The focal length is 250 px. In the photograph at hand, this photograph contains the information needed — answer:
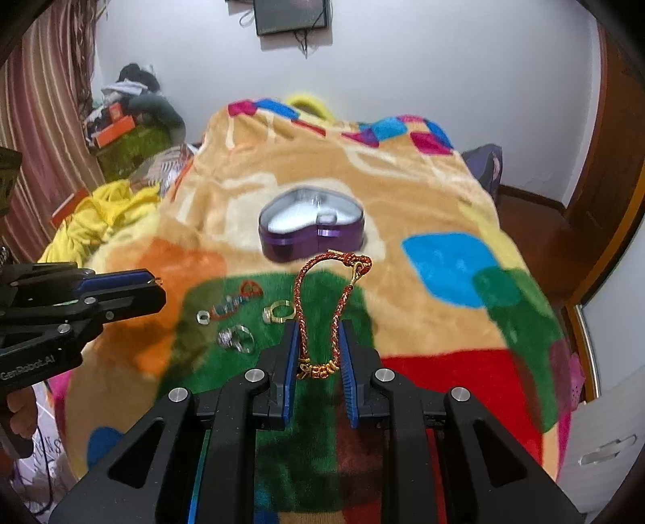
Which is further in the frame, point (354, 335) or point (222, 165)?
point (222, 165)

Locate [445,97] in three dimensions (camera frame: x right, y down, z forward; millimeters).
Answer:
(756, -976, 1040)

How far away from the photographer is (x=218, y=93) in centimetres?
125.0

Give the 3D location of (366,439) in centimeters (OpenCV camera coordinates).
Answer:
(3.0, 9.9, 11.5)

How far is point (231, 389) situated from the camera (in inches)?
2.72

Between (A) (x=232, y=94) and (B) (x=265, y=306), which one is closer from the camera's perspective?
(B) (x=265, y=306)

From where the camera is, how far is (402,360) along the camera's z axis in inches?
5.74

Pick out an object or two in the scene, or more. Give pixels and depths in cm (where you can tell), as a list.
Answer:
- red-and-gold braided bracelet (323,298)
- pale stone (278,312): 18.6 cm
- silver ring (236,339)
- bed (322,161): 34.8 cm

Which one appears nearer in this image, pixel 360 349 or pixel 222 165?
pixel 360 349

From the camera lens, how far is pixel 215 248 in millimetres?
247

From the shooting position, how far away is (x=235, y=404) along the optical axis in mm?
63

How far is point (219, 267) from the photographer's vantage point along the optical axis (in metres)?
0.230

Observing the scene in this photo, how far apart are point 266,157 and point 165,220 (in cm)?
19.6

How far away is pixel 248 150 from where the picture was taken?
546 mm

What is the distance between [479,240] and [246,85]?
158.7 centimetres

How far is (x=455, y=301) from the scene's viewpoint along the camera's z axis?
17.6 cm

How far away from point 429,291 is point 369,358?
0.123 metres

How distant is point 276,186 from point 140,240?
195 mm
